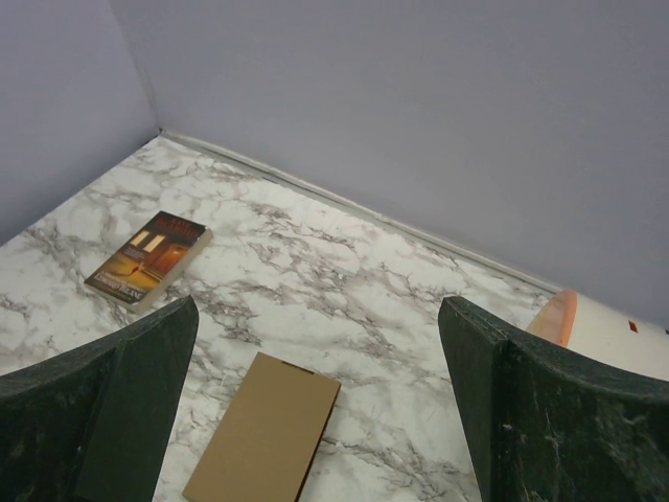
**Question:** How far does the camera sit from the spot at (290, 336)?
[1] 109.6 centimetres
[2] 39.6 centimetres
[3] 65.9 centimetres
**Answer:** 3

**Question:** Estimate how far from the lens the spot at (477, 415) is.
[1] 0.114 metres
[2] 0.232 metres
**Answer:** 1

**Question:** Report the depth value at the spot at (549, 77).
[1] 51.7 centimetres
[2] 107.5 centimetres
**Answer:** 1

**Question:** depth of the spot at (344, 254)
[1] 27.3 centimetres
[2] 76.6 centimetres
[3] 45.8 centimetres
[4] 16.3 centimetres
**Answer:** 2

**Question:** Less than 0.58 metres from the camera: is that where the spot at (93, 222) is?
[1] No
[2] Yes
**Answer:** 1

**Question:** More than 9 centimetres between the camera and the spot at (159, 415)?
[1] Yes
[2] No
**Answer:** 1

